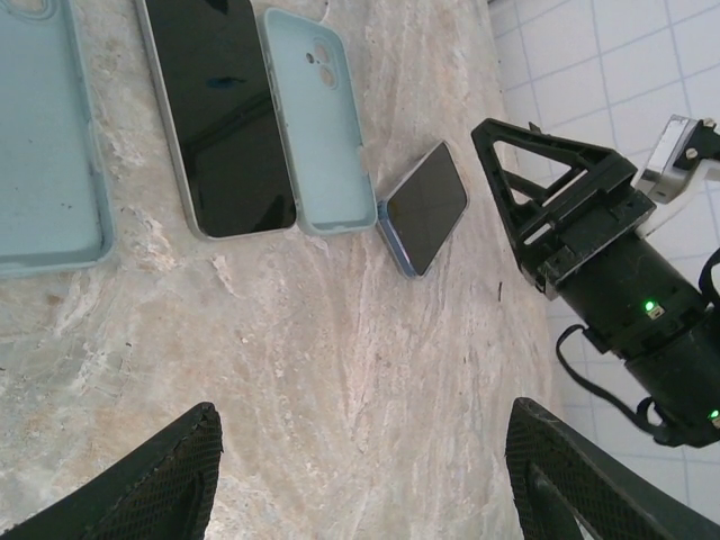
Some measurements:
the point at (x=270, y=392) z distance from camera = 24.7 cm
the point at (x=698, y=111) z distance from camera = 53.8 cm
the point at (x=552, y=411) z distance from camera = 57.5 cm
